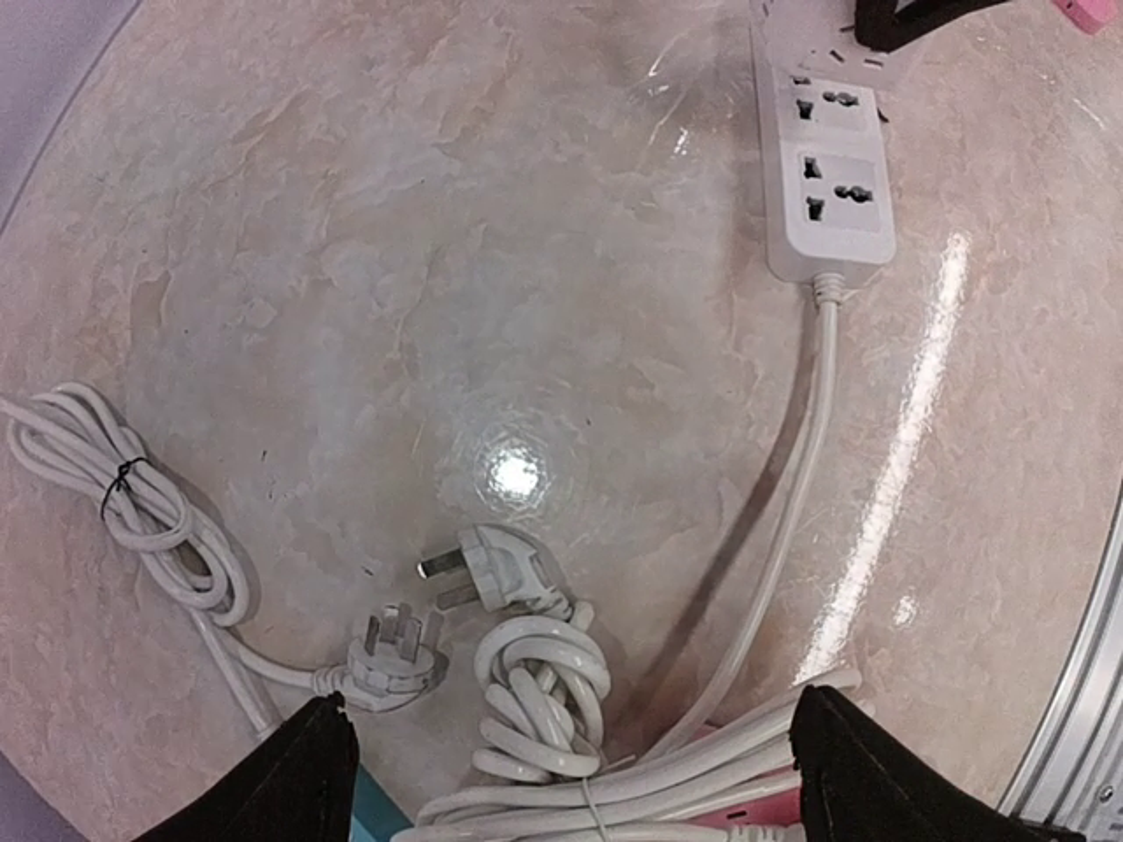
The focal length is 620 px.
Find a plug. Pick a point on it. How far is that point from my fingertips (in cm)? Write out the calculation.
Where the fingertips would meet: pixel (571, 728), depth: about 9.4 cm
Plug: pixel (500, 560), depth: about 22.9 cm
Forward = object depth - fingertip depth = 22.9 - 9.4 = 13.5 cm
Right of the fingertips: about -2.5 cm
Down from the fingertips: about 0.1 cm
Total distance = sqrt(forward^2 + right^2 + down^2) = sqrt(13.5^2 + (-2.5)^2 + 0.1^2) = 13.7 cm
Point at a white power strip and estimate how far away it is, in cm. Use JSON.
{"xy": [829, 206], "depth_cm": 22.5}
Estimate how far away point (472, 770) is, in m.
0.24
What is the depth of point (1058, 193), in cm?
24.7
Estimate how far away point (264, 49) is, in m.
0.29
